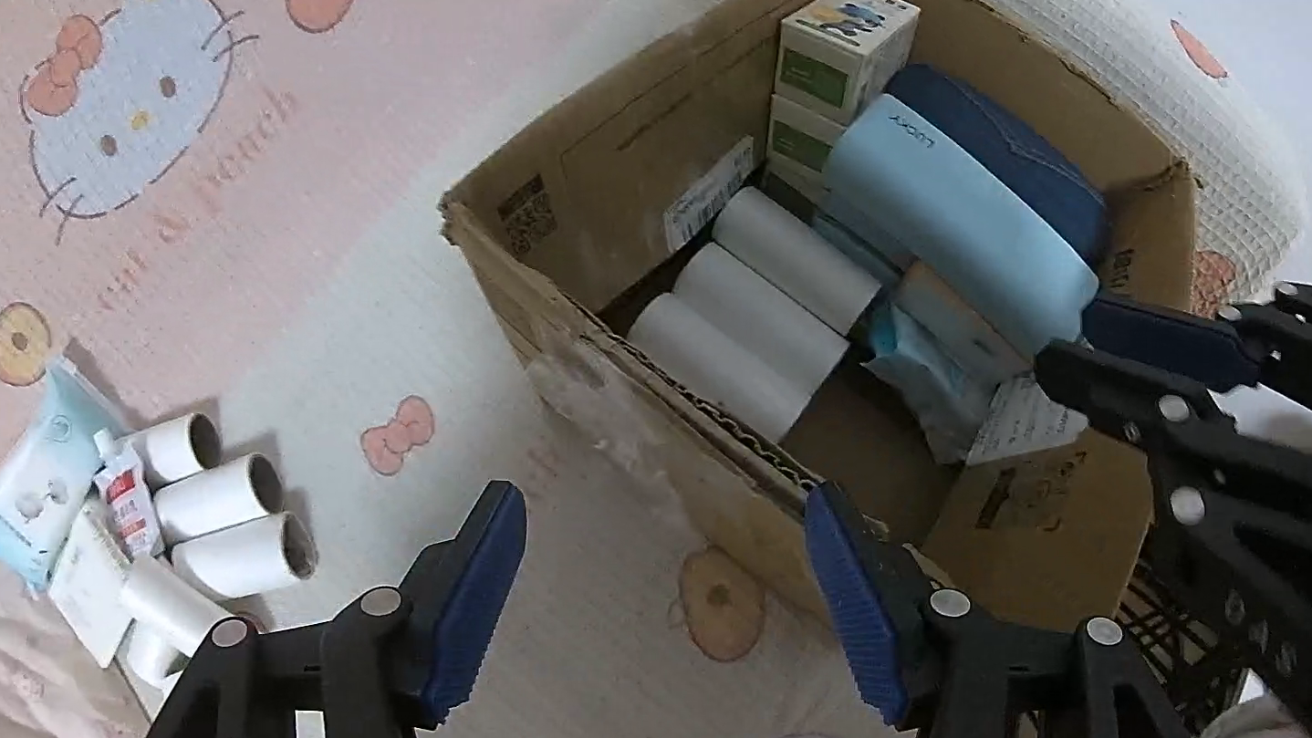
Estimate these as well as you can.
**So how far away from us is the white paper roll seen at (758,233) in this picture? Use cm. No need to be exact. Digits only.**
31

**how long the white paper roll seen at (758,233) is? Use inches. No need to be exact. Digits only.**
4

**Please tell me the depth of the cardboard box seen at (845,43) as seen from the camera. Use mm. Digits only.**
234

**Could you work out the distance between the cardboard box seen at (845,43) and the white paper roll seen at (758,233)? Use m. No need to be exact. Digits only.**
0.12

